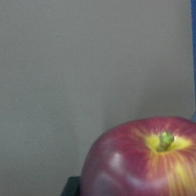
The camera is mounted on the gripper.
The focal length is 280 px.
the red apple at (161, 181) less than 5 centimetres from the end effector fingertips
Yes.
